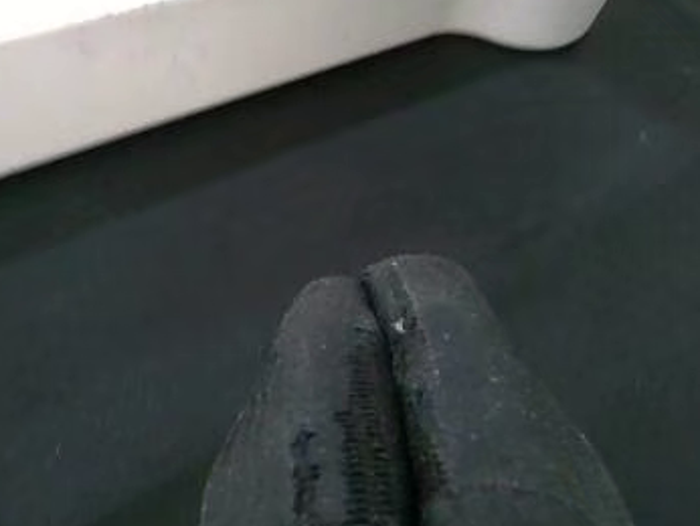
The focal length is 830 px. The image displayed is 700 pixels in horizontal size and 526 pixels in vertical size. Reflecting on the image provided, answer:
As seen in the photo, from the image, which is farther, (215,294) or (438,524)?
(215,294)

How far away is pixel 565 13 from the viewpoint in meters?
0.23

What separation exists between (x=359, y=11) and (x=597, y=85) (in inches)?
3.09

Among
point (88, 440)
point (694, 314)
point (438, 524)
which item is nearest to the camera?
point (438, 524)

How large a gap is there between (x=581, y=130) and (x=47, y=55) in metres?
0.14

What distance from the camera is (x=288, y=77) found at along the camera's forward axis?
0.688 ft

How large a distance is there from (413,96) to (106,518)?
13.6cm

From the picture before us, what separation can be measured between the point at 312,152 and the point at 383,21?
0.04 metres

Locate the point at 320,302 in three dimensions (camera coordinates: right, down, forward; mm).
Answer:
(-3, 4, 79)

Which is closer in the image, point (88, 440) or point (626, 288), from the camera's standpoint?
point (88, 440)

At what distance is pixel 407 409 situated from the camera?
0.206 feet

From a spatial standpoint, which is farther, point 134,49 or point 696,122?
point 696,122

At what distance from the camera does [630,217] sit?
21.2cm

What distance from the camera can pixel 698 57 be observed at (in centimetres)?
25.4

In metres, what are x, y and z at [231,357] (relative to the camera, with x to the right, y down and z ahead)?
(-0.024, 0.019, 0.166)

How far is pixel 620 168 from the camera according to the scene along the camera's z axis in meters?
0.22

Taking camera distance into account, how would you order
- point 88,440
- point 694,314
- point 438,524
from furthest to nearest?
point 694,314
point 88,440
point 438,524

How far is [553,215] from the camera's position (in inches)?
8.05

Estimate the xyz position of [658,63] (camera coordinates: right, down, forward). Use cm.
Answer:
(9.3, -6.1, 24.7)

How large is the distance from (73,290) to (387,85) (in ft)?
0.34

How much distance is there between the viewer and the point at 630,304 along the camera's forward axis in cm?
19.5

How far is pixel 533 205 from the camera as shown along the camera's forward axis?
0.19 m
